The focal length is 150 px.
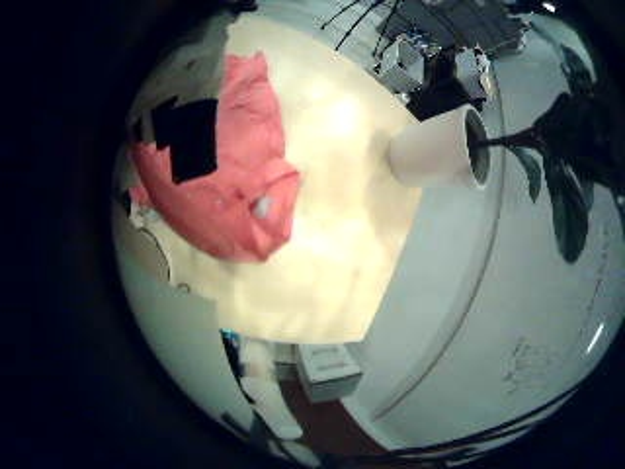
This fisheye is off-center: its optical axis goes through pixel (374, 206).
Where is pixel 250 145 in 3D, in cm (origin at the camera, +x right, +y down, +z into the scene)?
(-17.6, -8.6, 15.7)

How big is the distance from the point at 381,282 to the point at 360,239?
6.55 inches

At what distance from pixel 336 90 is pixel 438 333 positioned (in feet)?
3.528

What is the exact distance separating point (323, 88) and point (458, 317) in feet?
3.349

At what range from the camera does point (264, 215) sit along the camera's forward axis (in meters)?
0.181

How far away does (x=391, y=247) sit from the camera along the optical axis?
420 mm

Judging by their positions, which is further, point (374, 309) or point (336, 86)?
point (374, 309)

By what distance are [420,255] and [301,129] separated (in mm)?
856

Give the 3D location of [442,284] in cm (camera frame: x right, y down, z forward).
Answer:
(35.9, 41.6, 68.6)

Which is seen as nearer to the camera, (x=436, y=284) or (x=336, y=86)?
(x=336, y=86)

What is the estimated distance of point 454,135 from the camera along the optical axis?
0.226 metres

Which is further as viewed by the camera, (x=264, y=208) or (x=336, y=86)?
(x=336, y=86)

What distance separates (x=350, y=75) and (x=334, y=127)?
0.549ft

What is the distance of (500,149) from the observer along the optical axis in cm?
67.2

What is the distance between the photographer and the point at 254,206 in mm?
178

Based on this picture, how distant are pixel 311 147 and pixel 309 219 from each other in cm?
15.0

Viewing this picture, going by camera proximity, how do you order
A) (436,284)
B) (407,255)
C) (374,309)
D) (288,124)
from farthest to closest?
(407,255), (436,284), (374,309), (288,124)

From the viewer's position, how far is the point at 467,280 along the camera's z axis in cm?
60.5

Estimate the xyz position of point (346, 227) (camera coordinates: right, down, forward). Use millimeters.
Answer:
(-67, 49, 337)

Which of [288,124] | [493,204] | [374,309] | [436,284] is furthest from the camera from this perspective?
[436,284]

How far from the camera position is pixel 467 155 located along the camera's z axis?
216 mm

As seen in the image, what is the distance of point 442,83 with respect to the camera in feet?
2.282

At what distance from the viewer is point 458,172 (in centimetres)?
25.0
